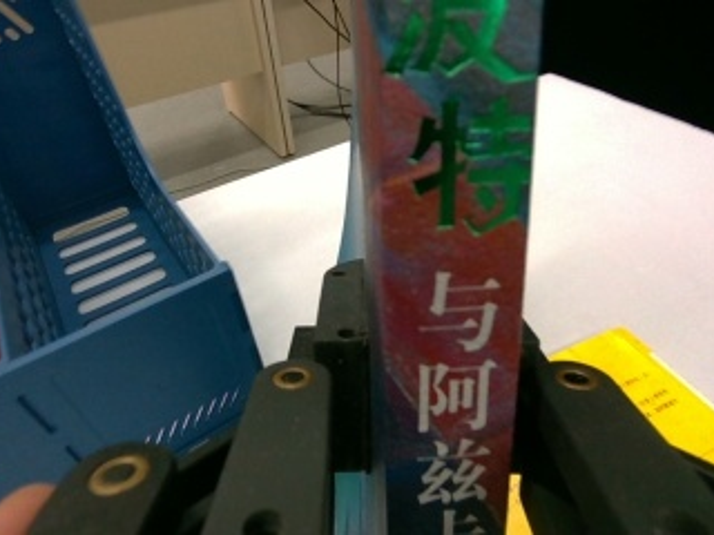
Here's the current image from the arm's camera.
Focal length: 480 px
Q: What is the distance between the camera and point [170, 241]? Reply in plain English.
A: Point [170, 241] lies at roughly 34 cm from the camera.
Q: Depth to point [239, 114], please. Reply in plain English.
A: Point [239, 114] appears at a camera distance of 199 cm.
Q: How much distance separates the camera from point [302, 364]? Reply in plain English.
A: Point [302, 364] sits 8 cm from the camera.
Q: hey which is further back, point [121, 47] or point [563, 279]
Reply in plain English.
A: Comparing point [563, 279] and point [121, 47], the more distant object is point [121, 47].
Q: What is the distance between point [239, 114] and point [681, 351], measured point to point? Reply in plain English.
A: Straight-line distance, point [239, 114] to point [681, 351]: 196 cm.
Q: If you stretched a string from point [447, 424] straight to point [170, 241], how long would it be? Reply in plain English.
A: distance from point [447, 424] to point [170, 241] is roughly 31 cm
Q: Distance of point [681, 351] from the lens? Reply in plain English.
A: Looking through the camera, point [681, 351] is about 26 cm away.
